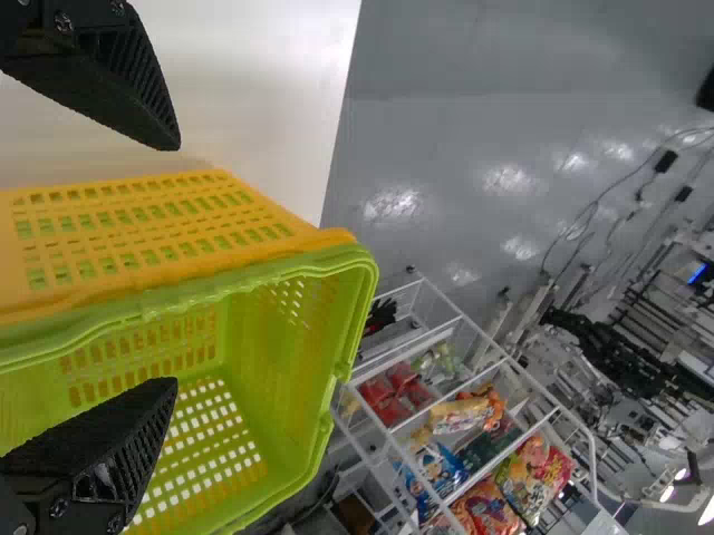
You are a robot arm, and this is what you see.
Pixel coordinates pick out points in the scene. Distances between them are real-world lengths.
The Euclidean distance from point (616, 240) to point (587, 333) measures 113 cm.
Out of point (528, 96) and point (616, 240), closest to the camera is point (528, 96).
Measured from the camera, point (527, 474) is 168 cm away.
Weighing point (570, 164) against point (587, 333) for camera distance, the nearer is point (570, 164).
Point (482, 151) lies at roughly 204 cm from the camera.
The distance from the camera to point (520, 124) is 210 cm.
